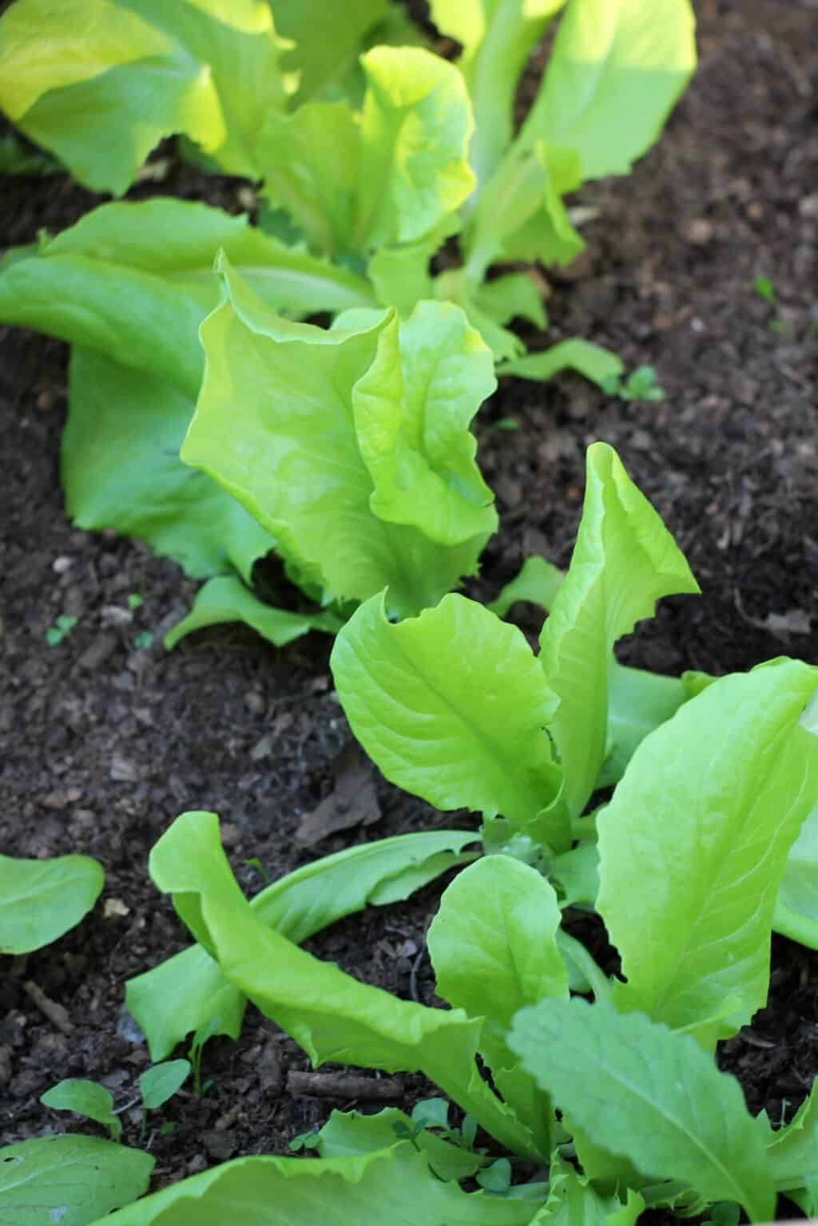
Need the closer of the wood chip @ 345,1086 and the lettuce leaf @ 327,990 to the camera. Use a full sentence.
In the comparison between the wood chip @ 345,1086 and the lettuce leaf @ 327,990, the closer to the camera is the lettuce leaf.
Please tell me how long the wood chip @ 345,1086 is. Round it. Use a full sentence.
The length of the wood chip @ 345,1086 is about 3 centimetres.
